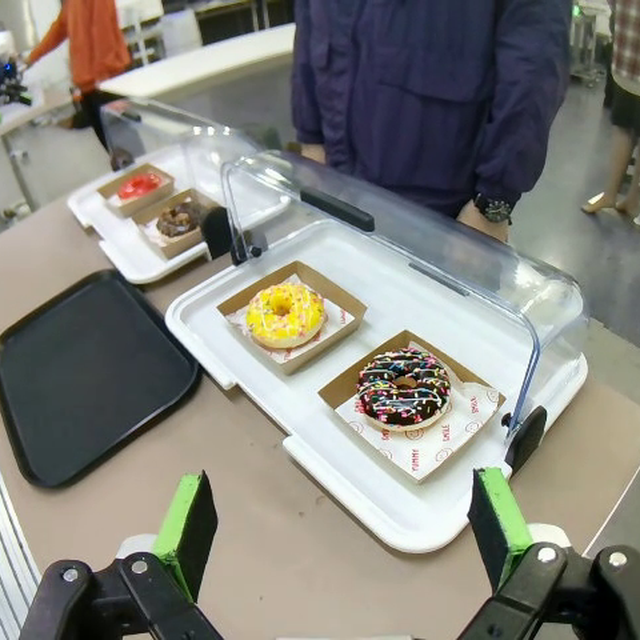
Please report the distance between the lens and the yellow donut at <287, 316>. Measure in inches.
21.9
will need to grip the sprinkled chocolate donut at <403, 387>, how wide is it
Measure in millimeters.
91
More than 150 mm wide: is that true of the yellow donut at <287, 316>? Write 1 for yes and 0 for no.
0
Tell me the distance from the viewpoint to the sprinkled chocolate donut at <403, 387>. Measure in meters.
0.469
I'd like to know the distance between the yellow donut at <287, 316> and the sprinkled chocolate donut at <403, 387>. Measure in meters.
0.171
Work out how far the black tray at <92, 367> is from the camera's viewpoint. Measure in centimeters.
55.9
